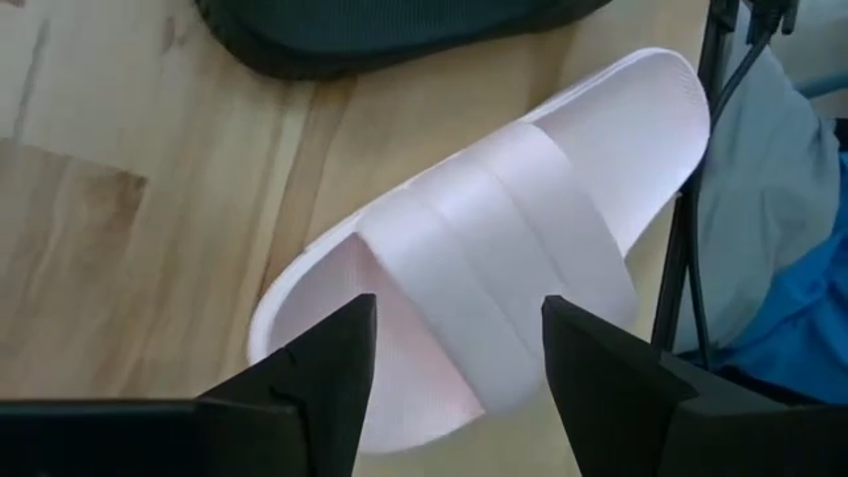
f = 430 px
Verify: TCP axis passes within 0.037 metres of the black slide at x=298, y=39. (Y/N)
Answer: N
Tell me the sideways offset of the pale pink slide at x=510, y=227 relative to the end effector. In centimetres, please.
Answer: Right 2 centimetres
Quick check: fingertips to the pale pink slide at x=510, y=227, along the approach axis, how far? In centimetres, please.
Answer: 4 centimetres
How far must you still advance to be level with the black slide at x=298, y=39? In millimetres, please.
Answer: 56 millimetres
